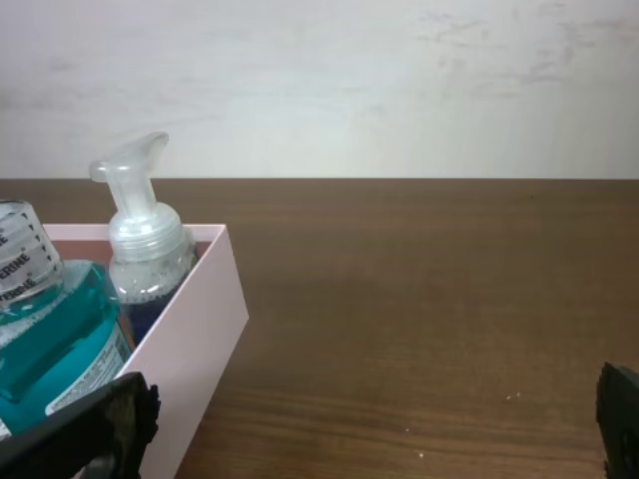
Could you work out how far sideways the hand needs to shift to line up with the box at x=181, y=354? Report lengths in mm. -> Left by 108 millimetres.
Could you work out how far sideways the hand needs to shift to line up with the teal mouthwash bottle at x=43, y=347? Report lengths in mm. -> Left by 132 millimetres.
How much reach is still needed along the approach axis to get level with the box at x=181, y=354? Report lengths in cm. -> 13.7 centimetres.
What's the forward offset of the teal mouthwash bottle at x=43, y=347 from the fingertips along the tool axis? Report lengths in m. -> 0.071 metres.
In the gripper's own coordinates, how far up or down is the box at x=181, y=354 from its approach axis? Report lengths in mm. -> Down by 102 millimetres.
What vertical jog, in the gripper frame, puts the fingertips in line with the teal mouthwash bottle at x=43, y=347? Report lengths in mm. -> Down by 45 millimetres.
